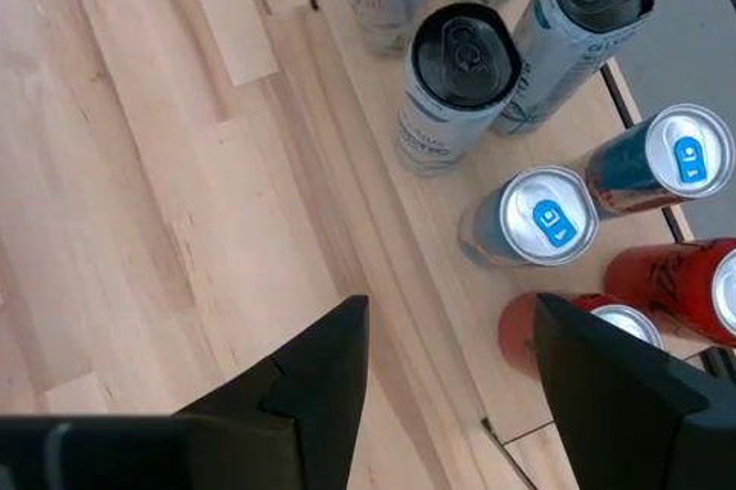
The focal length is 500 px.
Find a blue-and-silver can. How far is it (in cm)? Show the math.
Location: (663, 164)
Edges: (638, 126), (680, 202)
Size in the image = sqrt((680 - 638)**2 + (202 - 126)**2) = 87 px
Real size ~ 4.8 cm
Depth = focal length * real size / size in the image = 500 * 4.8 / 87 = 27.6 cm
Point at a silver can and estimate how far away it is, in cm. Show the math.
Location: (527, 226)
Edges: (529, 170), (529, 264)
Size in the image = 264 - 170 = 94 px
Real size ~ 5.0 cm
Depth = focal length * real size / size in the image = 500 * 5.0 / 94 = 26.6 cm
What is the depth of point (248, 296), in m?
0.41
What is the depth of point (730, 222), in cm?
133.2
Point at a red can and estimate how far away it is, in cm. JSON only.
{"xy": [516, 321], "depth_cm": 34.4}
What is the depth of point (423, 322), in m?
0.42
